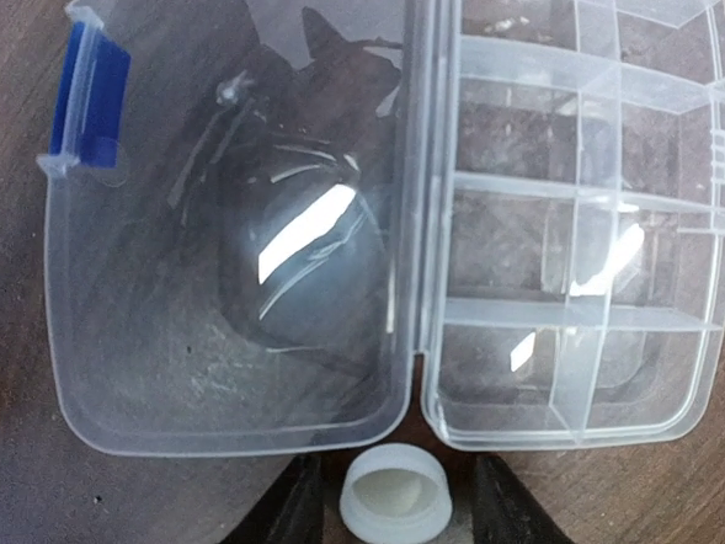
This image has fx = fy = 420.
Would the gripper's fingertips pass the lid at (329, 168) on a forward move of 4 cm?
[a] Yes
[b] No
[a]

Look at the lid at (329, 168): is the blue rectangular latch at (85, 128) to its left or its right in the photo?
[a] left
[b] right
[a]

If the robot picked up the blue rectangular latch at (85, 128) and carried it to the lid at (329, 168), would that object end up farther from the camera or closer to it than where it started?
[a] farther
[b] closer
[a]

